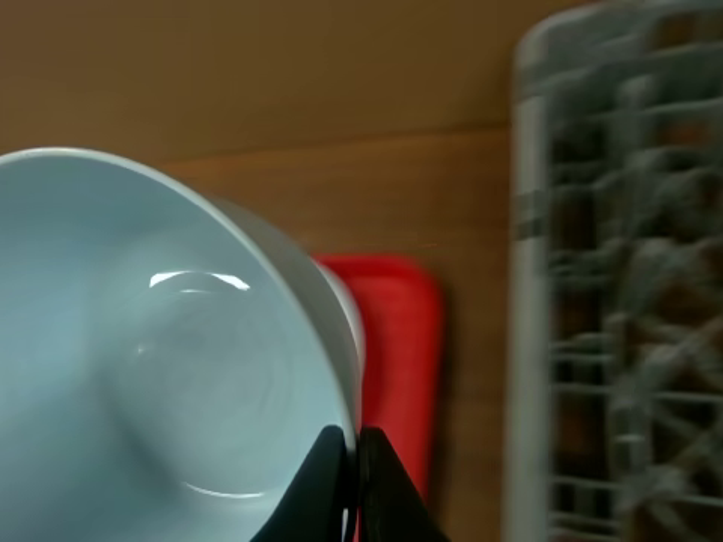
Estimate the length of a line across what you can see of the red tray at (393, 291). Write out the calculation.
Real size ≈ 14.8 cm
Edge pixels: (372, 257), (429, 456)
Size in the image = √((429 - 372)² + (456 - 257)²) = 207 px
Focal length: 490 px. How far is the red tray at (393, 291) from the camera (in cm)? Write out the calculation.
Depth = focal length × real size / size in the image = 490 × 14.8 / 207 = 35.0 cm
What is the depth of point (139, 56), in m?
0.406
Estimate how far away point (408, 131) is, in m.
0.438
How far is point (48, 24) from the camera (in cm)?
39.0
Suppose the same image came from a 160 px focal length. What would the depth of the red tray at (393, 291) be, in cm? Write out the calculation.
Depth = focal length × real size / size in the image = 160 × 14.8 / 207 = 11.4 cm
